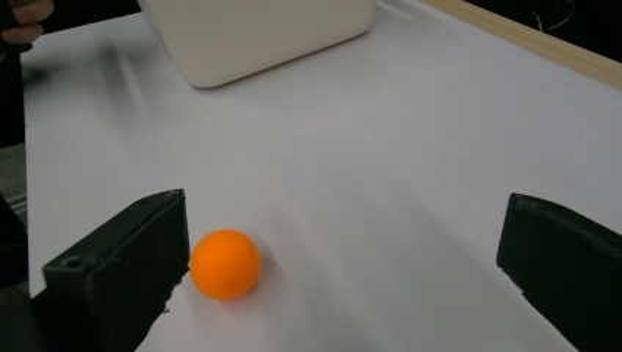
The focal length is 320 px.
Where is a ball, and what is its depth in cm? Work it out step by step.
Position in the image: (223, 264)
Opposite edges: (225, 229), (225, 299)
Size in the image = 299 - 229 = 70 px
True size ≈ 3.8 cm
Depth = focal length × true size / size in the image = 320 × 3.8 / 70 = 17.4 cm
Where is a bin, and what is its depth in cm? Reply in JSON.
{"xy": [257, 37], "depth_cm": 31.4}
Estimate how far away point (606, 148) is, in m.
0.253
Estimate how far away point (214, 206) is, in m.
0.239
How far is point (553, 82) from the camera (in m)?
0.312
